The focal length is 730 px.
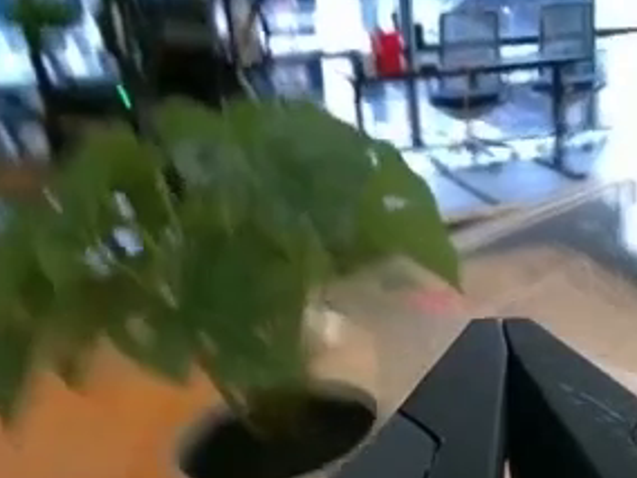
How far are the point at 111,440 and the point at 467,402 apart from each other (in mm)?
479

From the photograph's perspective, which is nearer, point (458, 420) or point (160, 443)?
point (458, 420)

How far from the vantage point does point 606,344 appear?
53.8 centimetres

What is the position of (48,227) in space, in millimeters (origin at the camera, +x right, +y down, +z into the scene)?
(-92, -4, 272)

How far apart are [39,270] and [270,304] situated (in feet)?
0.26

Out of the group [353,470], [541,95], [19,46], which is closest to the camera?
[353,470]

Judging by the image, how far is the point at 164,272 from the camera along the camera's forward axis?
0.872ft

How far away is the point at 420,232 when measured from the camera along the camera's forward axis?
0.28 meters

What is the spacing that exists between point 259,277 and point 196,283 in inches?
0.86

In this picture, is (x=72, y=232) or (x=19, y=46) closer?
(x=72, y=232)

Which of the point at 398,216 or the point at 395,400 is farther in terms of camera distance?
the point at 395,400

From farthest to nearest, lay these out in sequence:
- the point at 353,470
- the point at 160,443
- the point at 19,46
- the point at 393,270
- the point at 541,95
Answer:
1. the point at 541,95
2. the point at 19,46
3. the point at 160,443
4. the point at 393,270
5. the point at 353,470

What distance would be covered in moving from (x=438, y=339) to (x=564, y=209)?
17.6cm

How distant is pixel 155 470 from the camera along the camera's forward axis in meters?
0.47

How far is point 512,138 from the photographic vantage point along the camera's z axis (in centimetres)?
499.9

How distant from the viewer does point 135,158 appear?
274mm

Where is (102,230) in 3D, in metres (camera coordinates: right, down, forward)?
(-0.073, -0.003, 0.270)

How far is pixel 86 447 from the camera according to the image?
510 mm

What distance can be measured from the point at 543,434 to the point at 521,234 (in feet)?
1.03

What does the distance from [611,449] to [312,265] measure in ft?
0.66

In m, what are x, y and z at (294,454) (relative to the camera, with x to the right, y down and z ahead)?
(-0.008, 0.089, 0.306)

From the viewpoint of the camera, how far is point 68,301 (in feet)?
0.88

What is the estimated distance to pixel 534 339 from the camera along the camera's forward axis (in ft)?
0.30
